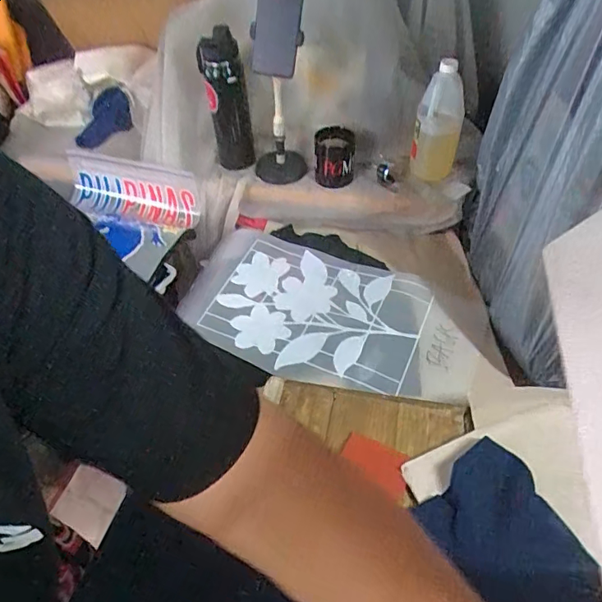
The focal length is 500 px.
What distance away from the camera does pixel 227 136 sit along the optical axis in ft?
3.590

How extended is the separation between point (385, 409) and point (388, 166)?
57.2 centimetres

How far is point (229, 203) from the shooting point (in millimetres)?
1118

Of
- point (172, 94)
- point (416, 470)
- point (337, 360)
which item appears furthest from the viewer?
point (172, 94)

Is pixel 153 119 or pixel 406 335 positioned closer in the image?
pixel 406 335

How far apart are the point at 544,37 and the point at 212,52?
590 mm

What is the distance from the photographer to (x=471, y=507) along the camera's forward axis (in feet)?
1.923

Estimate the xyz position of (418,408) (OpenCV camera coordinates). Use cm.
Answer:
(17.1, 15.7, 72.5)

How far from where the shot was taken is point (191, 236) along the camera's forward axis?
1.184 metres

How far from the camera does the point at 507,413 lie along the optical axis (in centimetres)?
69.1

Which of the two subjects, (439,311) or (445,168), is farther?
(445,168)

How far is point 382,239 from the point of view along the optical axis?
3.682 ft

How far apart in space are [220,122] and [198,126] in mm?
49

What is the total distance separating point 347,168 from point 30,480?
36.66 inches

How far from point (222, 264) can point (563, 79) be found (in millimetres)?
747

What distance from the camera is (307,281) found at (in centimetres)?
102.2

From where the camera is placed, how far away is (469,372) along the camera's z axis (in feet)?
2.777

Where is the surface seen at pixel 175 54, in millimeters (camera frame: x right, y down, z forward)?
(-268, -526, 1072)

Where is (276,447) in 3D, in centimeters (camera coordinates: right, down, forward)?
(-1.4, 8.5, 29.0)

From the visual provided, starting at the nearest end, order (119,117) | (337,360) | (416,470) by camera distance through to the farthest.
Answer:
(416,470)
(337,360)
(119,117)

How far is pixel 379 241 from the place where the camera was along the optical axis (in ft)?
3.687

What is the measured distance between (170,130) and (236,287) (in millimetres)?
382

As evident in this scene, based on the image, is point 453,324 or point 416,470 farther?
point 453,324
